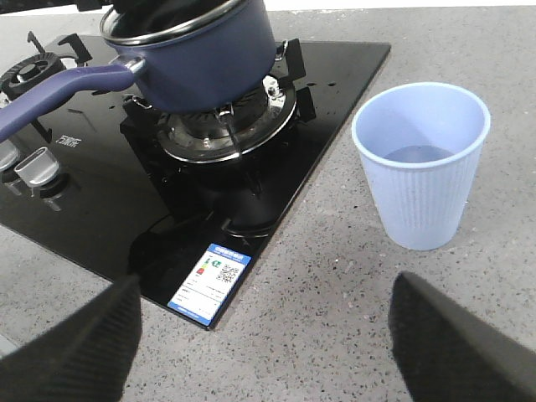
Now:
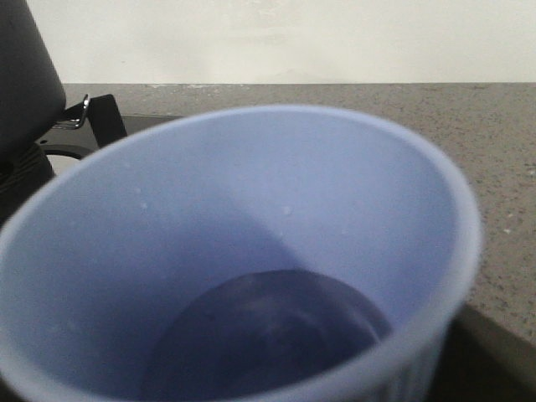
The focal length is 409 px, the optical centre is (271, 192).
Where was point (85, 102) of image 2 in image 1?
[284, 45]
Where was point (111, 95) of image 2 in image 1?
[297, 39]
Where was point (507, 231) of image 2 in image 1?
[528, 114]
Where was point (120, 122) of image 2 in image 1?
[300, 54]
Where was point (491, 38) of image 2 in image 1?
out of view
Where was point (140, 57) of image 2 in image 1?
out of view
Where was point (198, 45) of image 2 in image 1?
out of view
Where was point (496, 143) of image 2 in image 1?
out of view
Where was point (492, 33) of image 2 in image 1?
out of view
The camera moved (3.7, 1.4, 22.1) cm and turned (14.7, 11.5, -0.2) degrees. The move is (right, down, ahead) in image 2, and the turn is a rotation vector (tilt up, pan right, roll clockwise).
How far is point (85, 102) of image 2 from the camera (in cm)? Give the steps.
Same point in image 1: (284, 45)
Lens distortion: small
Without the rotation = (284, 45) rotated by (-14.7, -11.5, 0.2) degrees = (203, 155)
Disparity in x = 203 - 85 = 118 px
Pixels from centre = 203 - 271 = -68 px
Depth = (focal length * move right - pixels from centre * move ahead) / disparity = (409 * 3.7 - (-68) * 22.1) / 118 = (1513.3 - (-1502.8)) / 118 = 3016.1 / 118 = 25.6 cm
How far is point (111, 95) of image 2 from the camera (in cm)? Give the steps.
Same point in image 1: (297, 39)
Lens distortion: small
Without the rotation = (297, 39) rotated by (-14.7, -11.5, 0.2) degrees = (215, 150)
Disparity in x = 215 - 111 = 104 px
Pixels from centre = 215 - 271 = -56 px
Depth = (focal length * move right - pixels from centre * move ahead) / disparity = (409 * 3.7 - (-56) * 22.1) / 104 = (1513.3 - (-1237.6)) / 104 = 2750.9 / 104 = 26.5 cm
